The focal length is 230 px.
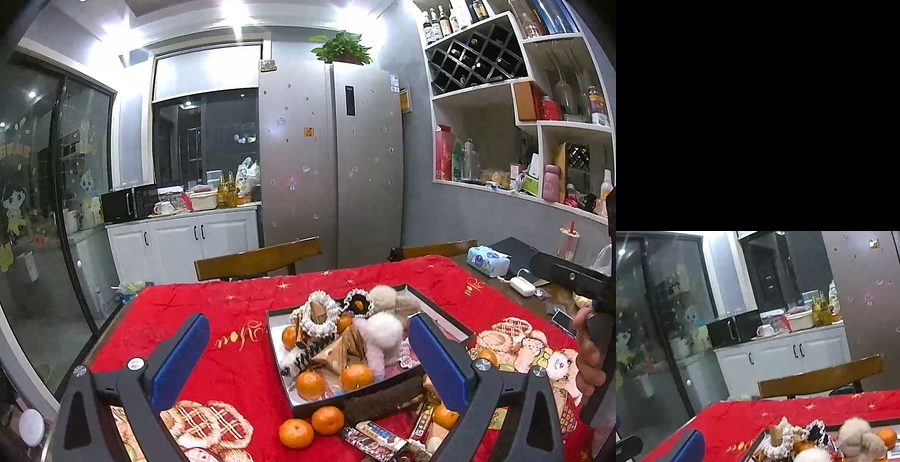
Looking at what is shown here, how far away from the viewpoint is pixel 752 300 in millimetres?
2473

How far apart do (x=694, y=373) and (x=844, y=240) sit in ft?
5.844

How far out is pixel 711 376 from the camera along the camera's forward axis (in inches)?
96.21

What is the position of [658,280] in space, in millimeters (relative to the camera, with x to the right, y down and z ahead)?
(-950, -620, 2003)

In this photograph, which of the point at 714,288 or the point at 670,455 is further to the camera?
the point at 714,288

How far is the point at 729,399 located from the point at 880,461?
6.866ft

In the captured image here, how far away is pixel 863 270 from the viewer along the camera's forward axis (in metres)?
1.128

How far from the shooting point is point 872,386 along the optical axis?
1.267 m

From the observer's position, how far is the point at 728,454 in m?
0.496

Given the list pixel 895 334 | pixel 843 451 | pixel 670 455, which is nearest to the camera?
pixel 670 455

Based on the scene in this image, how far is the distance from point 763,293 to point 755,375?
88.2 centimetres

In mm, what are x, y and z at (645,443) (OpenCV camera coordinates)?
(-940, 746, 1619)

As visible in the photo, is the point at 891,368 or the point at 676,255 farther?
the point at 676,255

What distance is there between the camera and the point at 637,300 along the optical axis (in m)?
1.798

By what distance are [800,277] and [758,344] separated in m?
0.770

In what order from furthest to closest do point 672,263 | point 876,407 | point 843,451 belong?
point 672,263 > point 876,407 > point 843,451

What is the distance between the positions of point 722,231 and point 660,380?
1688 mm

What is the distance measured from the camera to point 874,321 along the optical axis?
117.0 centimetres

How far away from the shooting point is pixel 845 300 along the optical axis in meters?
1.226

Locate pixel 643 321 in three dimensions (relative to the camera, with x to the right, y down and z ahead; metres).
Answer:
(-0.992, -0.219, 1.835)

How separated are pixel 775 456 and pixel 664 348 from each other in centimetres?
184.9

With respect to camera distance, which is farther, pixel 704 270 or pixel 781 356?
pixel 704 270

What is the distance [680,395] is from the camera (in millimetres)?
2057
